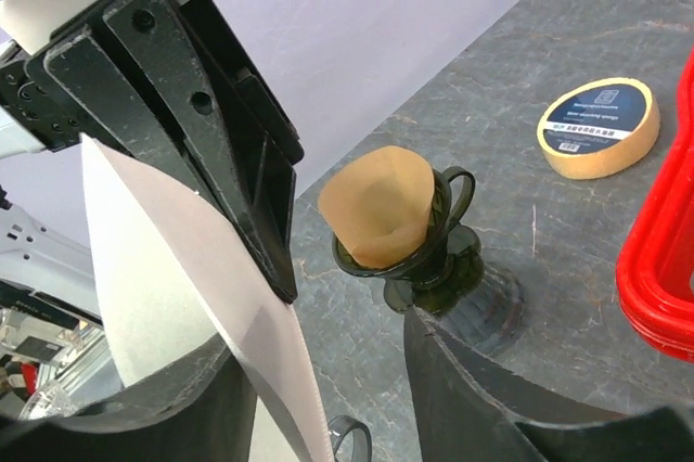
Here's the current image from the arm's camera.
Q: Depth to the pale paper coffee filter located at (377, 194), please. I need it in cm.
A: Around 35.4 centimeters.
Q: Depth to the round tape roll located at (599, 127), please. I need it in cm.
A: Around 45.8 centimeters.
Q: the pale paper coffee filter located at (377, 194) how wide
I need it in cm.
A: 8.0 centimeters wide.
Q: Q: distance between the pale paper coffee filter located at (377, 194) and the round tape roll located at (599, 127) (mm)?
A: It comes to 262 millimeters.
